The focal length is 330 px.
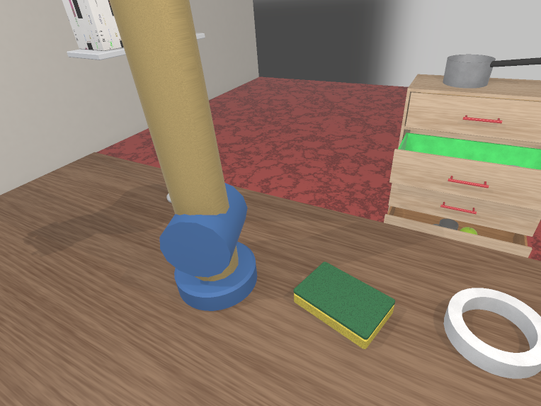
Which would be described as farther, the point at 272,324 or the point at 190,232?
the point at 272,324

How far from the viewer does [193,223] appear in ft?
1.245

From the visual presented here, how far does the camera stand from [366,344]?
386 mm

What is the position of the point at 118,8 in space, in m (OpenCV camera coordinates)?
(-0.129, -0.165, 0.281)

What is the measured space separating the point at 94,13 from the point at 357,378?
1.869ft

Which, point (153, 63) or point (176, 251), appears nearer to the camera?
point (153, 63)

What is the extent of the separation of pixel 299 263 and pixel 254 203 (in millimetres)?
194

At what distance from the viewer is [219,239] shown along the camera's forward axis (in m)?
0.387

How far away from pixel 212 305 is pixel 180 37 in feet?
1.055

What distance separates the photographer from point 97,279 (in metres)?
0.520

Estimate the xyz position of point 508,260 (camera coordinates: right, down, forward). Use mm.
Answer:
(360, 87, 496)

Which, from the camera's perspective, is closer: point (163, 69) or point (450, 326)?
point (163, 69)

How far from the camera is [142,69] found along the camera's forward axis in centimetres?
30.5

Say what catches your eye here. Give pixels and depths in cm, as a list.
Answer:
- sponge (344, 303): 41.9 cm

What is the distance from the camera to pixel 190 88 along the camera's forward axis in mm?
321

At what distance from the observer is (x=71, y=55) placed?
1.617 feet

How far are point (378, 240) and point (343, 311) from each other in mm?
185

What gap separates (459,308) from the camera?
1.320 ft
